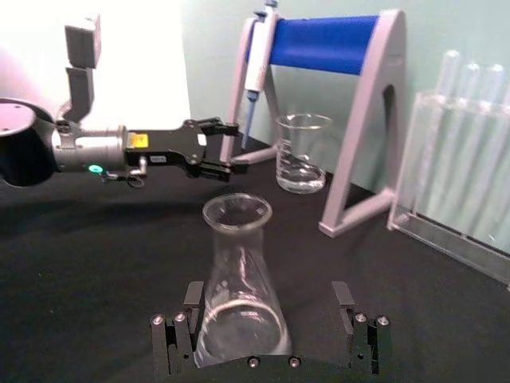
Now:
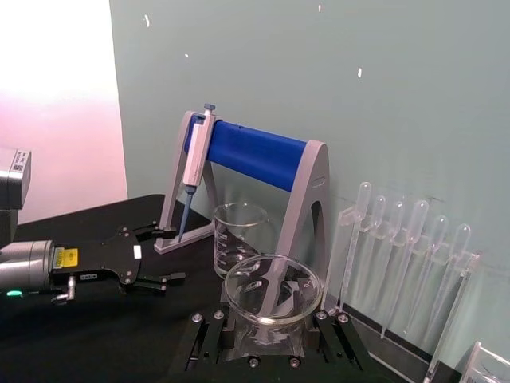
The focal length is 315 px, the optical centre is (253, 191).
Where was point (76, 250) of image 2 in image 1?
[146, 135]
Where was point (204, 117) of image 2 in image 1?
[265, 14]
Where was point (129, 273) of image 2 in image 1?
[195, 155]
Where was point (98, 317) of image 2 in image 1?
[168, 213]
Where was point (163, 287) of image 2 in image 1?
[227, 170]
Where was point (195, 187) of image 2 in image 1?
[257, 94]
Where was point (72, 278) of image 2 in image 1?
[143, 158]
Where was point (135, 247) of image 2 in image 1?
[200, 136]
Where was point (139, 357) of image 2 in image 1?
[206, 242]
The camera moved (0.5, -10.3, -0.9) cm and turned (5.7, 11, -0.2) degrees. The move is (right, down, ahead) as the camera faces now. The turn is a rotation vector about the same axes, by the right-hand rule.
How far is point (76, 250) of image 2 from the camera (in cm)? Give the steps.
Same point in image 1: (146, 135)
Lens distortion: small
Without the rotation = (146, 135) rotated by (-5.7, -11, 0.2) degrees = (75, 163)
Parallax in y = 163 - 250 = -87 px
Pixels from centre = 163 - 191 = -28 px
Depth = (focal length × move down - pixels from centre × move ahead) / parallax = (315 × (-10.3) - (-28) × (-0.9)) / (-87) = (-3244.5 - 25.2) / (-87) = -3269.7 / (-87) = 37.6 cm
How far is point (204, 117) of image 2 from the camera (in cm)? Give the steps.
Same point in image 1: (265, 14)
Lens distortion: small
Without the rotation = (265, 14) rotated by (-5.7, -11, 0.2) degrees = (206, 52)
Parallax in y = 52 - 117 = -65 px
Pixels from centre = 52 - 191 = -139 px
Depth = (focal length × move down - pixels from centre × move ahead) / parallax = (315 × (-10.3) - (-139) × (-0.9)) / (-65) = (-3244.5 - 125.1) / (-65) = -3369.6 / (-65) = 51.8 cm
